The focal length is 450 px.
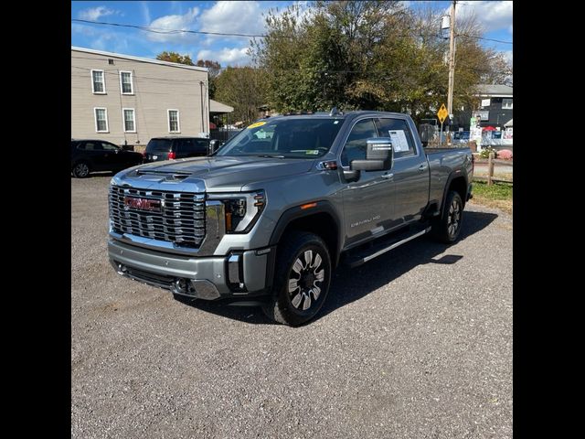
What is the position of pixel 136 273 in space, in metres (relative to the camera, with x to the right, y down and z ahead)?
(-1.36, 0.47, 3.88)

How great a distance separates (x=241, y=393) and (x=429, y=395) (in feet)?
4.11

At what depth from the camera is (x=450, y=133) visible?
2880 cm

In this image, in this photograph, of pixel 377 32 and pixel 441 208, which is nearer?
pixel 441 208

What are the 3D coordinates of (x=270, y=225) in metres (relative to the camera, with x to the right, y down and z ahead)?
(-0.18, 0.05, 3.51)

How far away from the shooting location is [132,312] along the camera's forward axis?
14.3ft

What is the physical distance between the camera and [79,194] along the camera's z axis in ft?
43.6

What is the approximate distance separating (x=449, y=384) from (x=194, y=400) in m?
1.74

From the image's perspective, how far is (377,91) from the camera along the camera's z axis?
25219 mm

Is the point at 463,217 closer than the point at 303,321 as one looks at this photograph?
No

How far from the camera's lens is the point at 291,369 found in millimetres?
3299

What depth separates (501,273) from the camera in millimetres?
5539

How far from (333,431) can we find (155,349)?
1696 mm

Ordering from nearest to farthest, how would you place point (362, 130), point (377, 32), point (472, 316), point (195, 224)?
point (195, 224), point (472, 316), point (362, 130), point (377, 32)

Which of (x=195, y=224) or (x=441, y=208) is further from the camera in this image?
(x=441, y=208)

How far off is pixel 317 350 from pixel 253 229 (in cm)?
111

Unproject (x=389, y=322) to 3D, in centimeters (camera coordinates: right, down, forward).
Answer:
(89, 94, 409)

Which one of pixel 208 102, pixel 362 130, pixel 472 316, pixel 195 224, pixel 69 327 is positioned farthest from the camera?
pixel 208 102

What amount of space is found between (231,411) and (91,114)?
30.2 metres

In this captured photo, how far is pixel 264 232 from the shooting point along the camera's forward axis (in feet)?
11.4

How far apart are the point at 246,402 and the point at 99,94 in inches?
1194

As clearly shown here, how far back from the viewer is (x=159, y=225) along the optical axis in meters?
3.65

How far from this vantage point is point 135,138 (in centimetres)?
3072
